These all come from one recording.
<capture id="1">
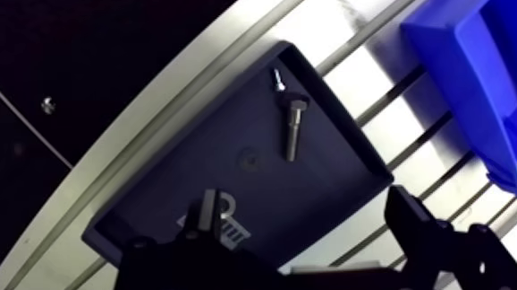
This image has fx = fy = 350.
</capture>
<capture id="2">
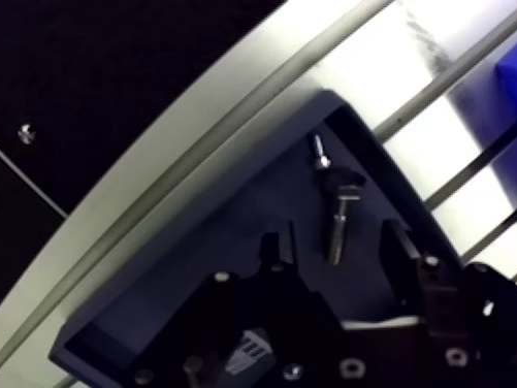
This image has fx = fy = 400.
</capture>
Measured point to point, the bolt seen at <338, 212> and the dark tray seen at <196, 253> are 7.2 cm apart.
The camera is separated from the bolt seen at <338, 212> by 17.4 cm.
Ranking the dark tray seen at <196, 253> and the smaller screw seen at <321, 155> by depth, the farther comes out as the dark tray.
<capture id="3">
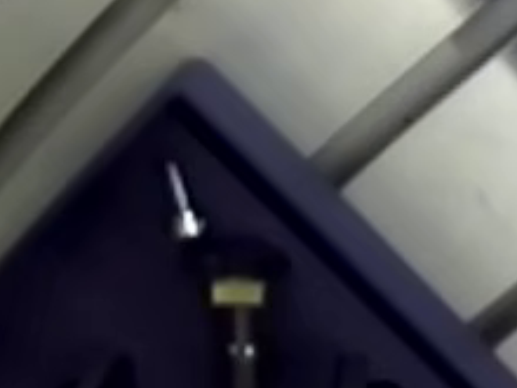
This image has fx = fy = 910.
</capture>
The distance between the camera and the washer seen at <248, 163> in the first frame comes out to 24.8 cm.
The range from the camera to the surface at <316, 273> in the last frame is 18.2 cm.
